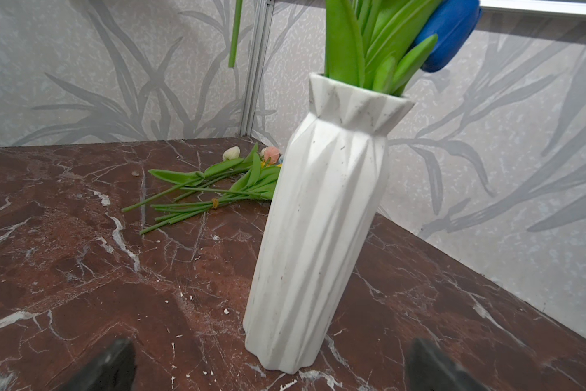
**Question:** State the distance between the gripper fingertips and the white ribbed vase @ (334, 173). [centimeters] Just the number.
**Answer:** 11.5

